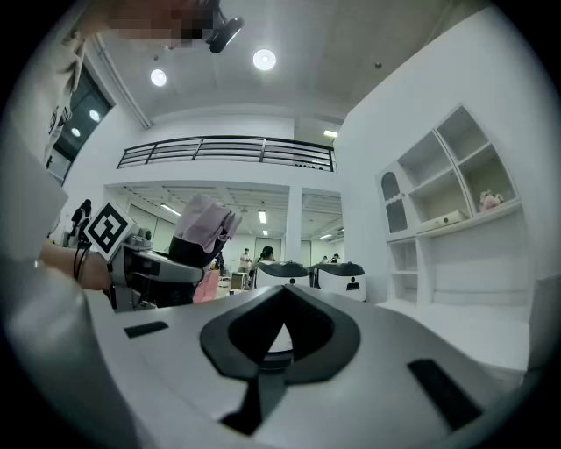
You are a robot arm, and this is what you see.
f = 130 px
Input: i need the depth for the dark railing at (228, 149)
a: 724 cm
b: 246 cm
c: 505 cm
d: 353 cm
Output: b
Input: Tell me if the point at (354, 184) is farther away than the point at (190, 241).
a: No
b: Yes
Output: b
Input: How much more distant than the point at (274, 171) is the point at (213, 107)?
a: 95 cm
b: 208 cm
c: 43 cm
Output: c
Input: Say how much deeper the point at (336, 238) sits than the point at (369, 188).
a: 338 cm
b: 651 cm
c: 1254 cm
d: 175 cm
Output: a
